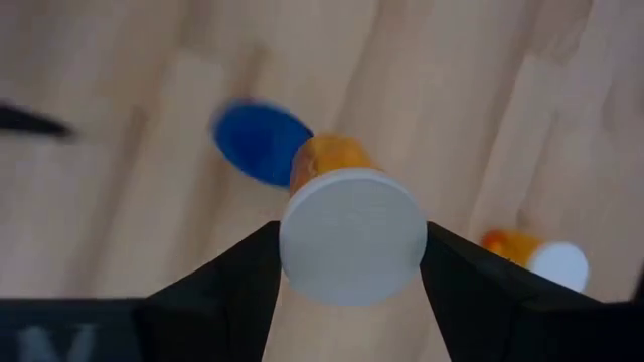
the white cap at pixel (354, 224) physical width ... 4.3 centimetres
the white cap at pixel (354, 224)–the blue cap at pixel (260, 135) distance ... 9.3 centimetres
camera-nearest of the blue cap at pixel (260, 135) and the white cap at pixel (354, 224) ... The white cap
